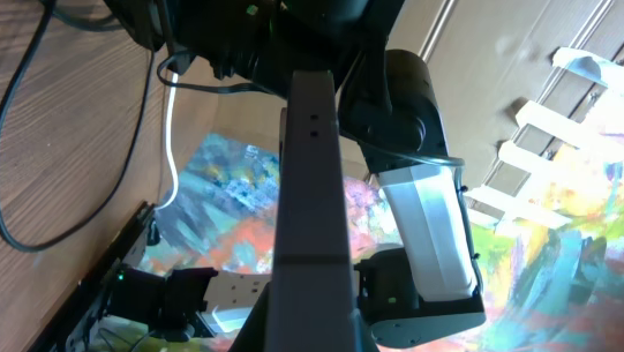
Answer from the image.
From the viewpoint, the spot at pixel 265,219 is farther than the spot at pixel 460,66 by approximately 27.6 centimeters.
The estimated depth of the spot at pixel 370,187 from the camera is 106.5 centimeters.
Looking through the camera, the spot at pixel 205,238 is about 121.1 centimeters away.
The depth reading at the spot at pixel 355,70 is 23.8 centimeters.
